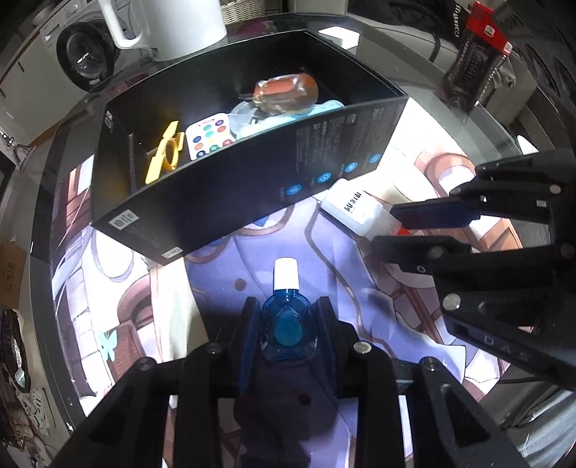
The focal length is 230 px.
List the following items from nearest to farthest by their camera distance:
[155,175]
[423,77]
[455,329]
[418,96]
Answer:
1. [455,329]
2. [155,175]
3. [418,96]
4. [423,77]

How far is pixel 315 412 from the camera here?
0.354 feet

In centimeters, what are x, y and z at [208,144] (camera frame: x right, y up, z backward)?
(-6.3, 7.2, -16.8)

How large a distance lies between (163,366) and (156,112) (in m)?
0.181

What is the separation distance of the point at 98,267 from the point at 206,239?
10.8 cm

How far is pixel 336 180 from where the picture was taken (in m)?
0.154

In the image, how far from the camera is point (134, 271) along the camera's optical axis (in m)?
0.141

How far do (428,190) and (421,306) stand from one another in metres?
0.093

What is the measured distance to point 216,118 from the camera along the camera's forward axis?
180 mm

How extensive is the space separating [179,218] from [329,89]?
151 mm

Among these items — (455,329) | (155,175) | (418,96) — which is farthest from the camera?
(418,96)

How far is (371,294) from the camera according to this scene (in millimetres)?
134

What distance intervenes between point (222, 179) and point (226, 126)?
102 mm

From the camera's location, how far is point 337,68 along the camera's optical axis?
13.6cm

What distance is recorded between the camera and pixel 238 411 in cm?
10.8

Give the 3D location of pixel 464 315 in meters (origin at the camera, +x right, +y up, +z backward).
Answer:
(0.059, -0.027, -0.058)

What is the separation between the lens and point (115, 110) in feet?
0.402

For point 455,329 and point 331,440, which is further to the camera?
point 331,440

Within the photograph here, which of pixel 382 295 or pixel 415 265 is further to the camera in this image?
pixel 382 295

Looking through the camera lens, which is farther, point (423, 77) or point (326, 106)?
point (423, 77)

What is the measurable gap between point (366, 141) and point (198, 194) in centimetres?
9.9

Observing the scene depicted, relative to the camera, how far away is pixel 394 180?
0.541 feet

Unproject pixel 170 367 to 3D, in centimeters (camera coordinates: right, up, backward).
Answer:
(-4.4, -4.9, -6.7)
